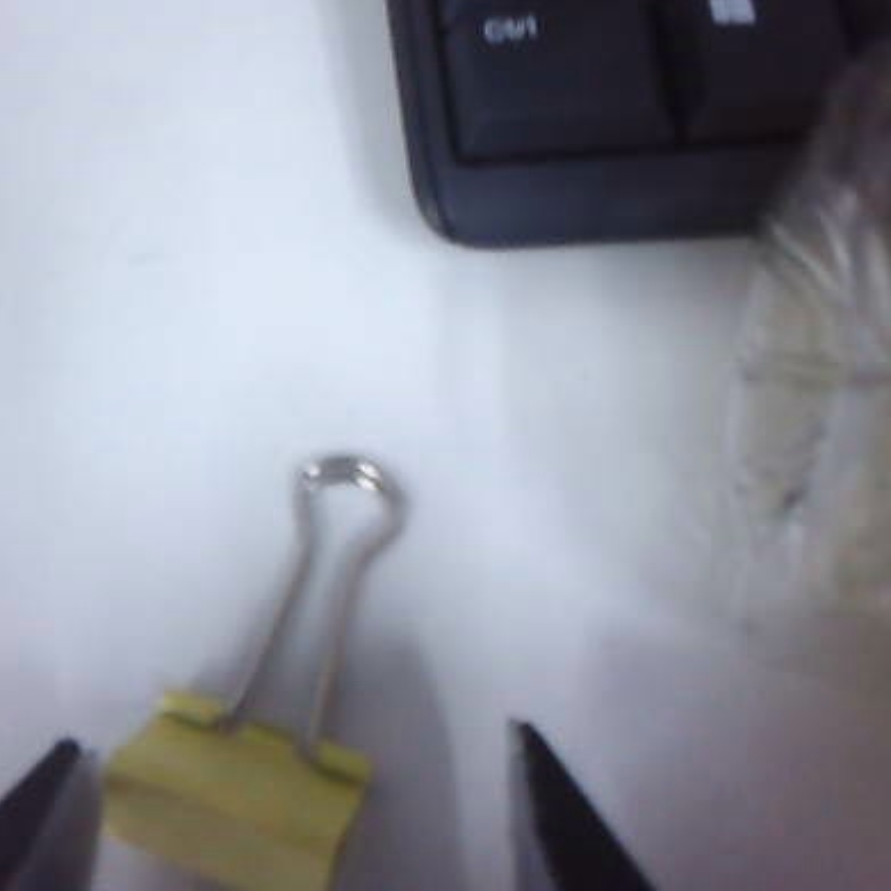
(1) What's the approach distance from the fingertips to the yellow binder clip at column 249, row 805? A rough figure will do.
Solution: ~1 cm.
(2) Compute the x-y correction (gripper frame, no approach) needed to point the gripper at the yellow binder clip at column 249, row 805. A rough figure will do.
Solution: Left by 1 cm, down by 2 cm.
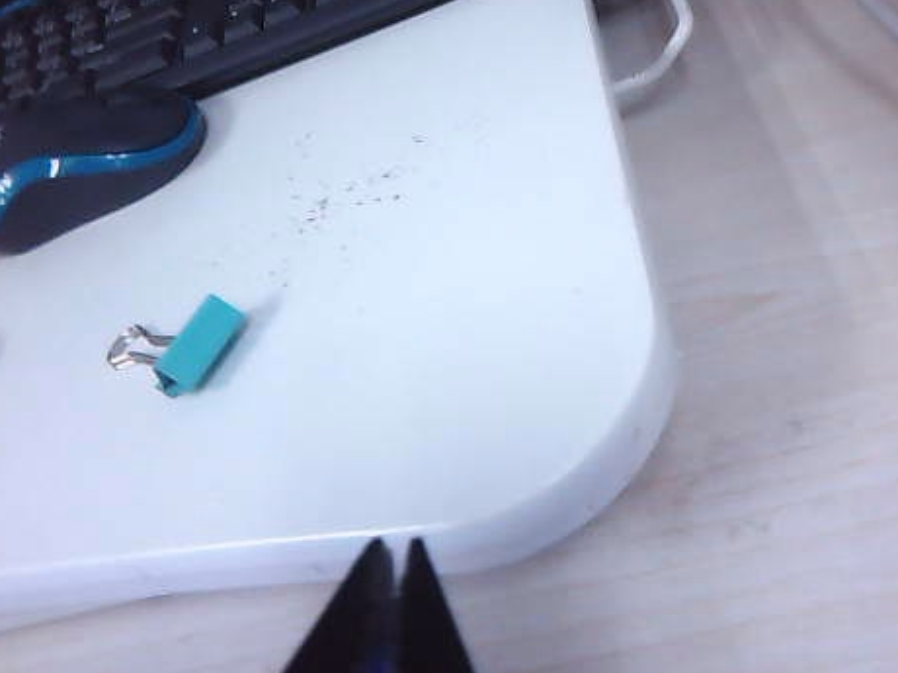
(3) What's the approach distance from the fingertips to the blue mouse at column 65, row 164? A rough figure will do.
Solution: ~22 cm.
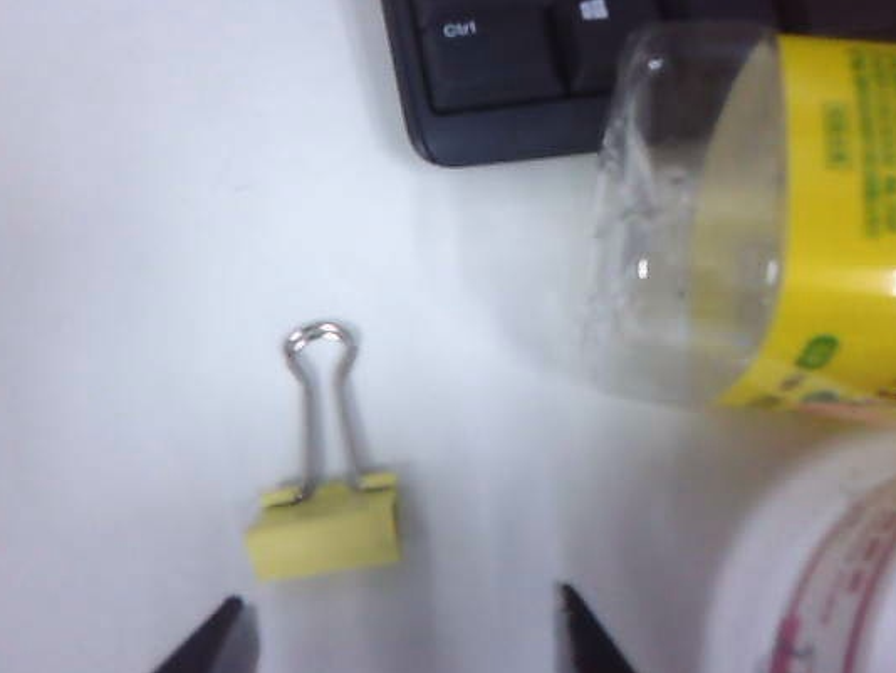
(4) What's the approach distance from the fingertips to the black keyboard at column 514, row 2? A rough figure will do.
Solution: ~11 cm.
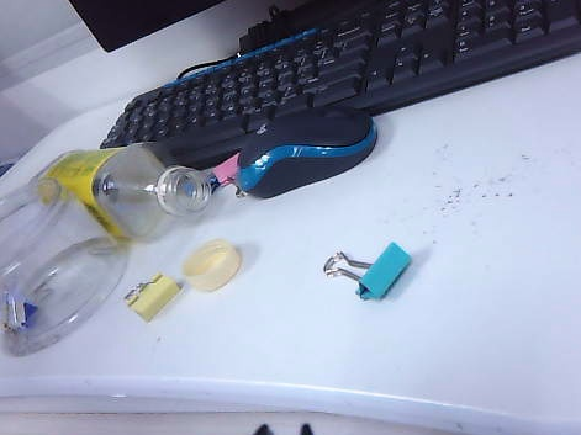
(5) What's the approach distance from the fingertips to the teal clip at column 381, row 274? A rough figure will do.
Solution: ~13 cm.
